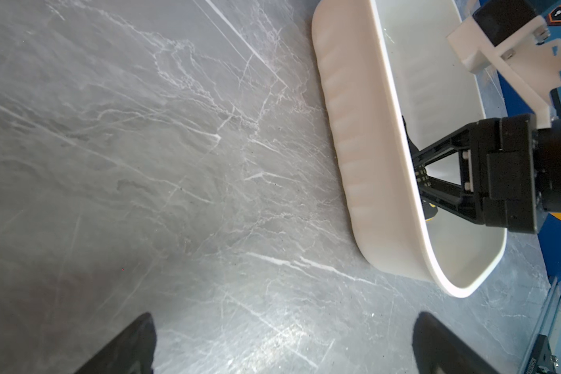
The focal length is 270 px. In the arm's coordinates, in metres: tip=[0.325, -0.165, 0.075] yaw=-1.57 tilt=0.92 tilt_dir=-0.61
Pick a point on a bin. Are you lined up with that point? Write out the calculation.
Bin: pixel (352, 127)
Where the gripper would land if it went straight down: (223, 301)
Error right in the image ≈ 0.080 m
Error up in the image ≈ 0.104 m
Image right, in the arm's axes = (cos(yaw), sin(yaw)) = (cos(-1.57), sin(-1.57)) = (0.001, -1.000)
Image up, in the arm's axes = (-sin(yaw), cos(yaw)) = (1.000, 0.001)
Move = error right × image right + error up × image up = 0.080 × (0.001, -1.000) + 0.104 × (1.000, 0.001) = (0.104, -0.080) m
Goal = tip + move = (0.325, -0.165) + (0.104, -0.080) = (0.429, -0.245) m
Length of the move = √(0.104² + (-0.080)²) = 0.131 m
Lined up (within 0.02 m)? 0.131 ≥ 0.02, so no
